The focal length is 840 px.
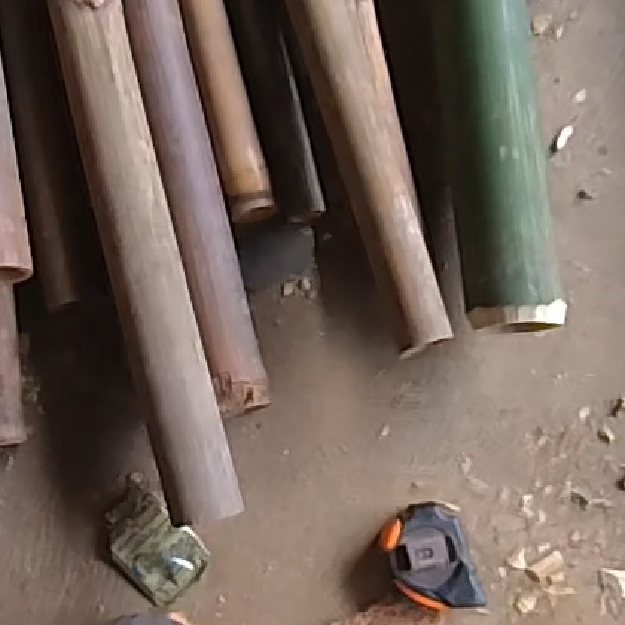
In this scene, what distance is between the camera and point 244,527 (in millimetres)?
589

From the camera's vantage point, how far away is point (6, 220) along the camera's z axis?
522mm

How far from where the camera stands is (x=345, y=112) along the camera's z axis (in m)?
0.55

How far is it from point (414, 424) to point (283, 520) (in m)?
0.12

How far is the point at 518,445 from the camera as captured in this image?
0.62 metres

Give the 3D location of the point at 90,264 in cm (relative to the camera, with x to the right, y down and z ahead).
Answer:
(-15.6, -3.4, 57.1)

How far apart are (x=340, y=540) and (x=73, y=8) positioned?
15.95 inches

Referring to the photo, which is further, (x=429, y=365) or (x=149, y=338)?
(x=429, y=365)

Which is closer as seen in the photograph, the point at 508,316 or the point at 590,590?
the point at 508,316

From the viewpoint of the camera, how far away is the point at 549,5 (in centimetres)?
65.6

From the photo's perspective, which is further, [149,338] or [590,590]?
[590,590]

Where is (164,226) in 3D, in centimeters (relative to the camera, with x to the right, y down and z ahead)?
(-9.8, -5.6, 54.2)

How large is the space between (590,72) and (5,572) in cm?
55.8

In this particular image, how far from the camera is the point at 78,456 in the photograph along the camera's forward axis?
58.2cm

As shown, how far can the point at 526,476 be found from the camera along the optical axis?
0.61 metres

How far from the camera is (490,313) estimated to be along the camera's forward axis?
556mm

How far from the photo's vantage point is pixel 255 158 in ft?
1.94

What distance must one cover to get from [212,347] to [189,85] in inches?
7.33

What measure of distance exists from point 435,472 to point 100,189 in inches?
11.95

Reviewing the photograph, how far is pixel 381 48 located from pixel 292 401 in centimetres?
25.7

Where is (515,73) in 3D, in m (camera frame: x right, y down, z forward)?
(0.129, -0.156, 0.572)
